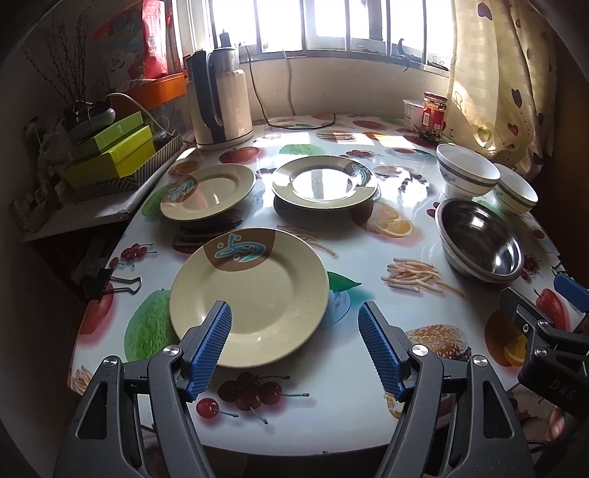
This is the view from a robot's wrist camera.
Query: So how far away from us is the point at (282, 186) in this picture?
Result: Roughly 295 millimeters.
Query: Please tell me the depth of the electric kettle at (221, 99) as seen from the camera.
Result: Roughly 381 millimeters.
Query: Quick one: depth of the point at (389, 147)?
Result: Roughly 421 millimeters.
